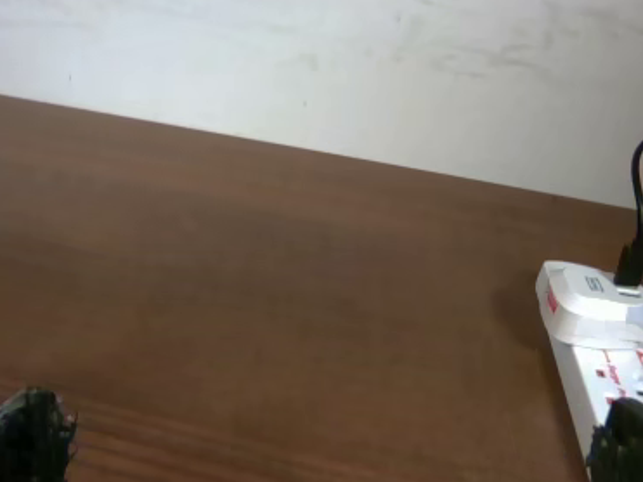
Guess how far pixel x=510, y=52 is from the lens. 56.0 centimetres
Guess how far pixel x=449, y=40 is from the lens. 56.0 centimetres
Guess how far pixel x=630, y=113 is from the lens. 57.8 centimetres
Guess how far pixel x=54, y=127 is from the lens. 58.8 centimetres
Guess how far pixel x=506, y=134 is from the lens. 60.2 centimetres
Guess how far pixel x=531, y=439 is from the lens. 31.6 centimetres
